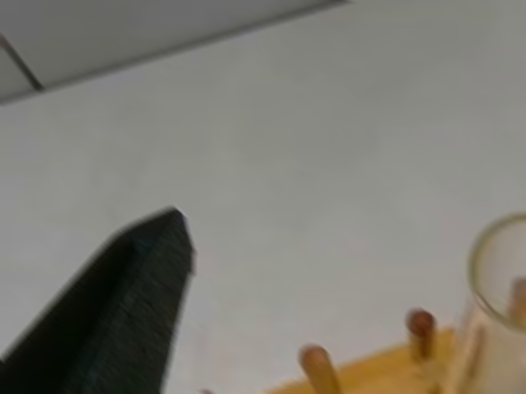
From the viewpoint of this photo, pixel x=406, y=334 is 11.8 inches away.
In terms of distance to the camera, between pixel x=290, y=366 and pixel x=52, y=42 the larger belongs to pixel x=52, y=42.
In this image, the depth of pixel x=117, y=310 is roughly 4.0 inches.
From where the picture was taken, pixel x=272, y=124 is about 13.9 inches away.
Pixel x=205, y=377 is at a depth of 12.2 inches.
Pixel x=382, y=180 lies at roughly 13.0 inches from the camera.
